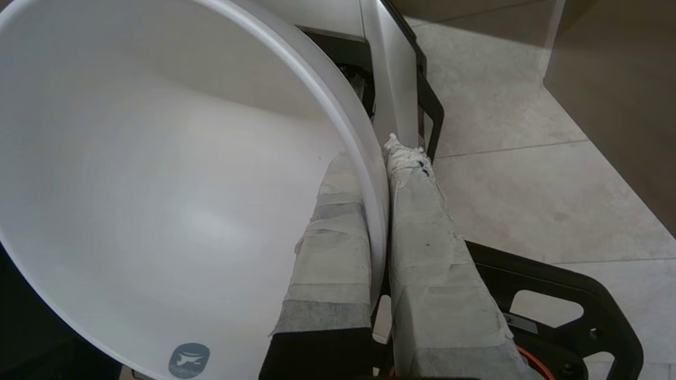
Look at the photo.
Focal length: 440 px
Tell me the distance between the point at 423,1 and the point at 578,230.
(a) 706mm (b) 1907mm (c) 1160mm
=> (a)
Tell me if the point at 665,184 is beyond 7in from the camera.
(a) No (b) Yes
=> (b)
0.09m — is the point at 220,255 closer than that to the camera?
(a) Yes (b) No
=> (b)
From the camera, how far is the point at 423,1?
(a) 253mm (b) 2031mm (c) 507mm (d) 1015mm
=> (d)
